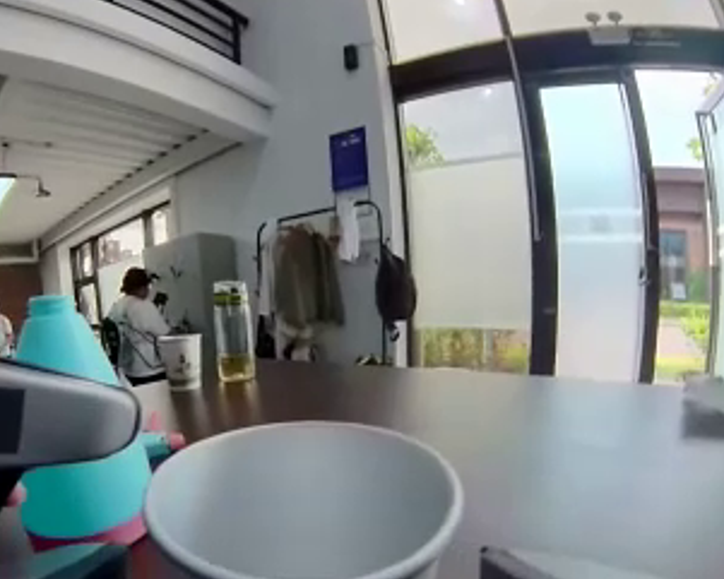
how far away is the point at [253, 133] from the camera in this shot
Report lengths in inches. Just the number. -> 118.8
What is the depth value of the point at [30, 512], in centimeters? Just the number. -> 11.2
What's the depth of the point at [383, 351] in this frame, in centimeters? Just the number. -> 242.6
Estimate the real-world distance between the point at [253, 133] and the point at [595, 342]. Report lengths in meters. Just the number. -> 3.066
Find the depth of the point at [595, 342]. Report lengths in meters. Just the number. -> 2.348
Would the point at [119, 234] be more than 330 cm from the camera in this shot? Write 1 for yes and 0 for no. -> 1
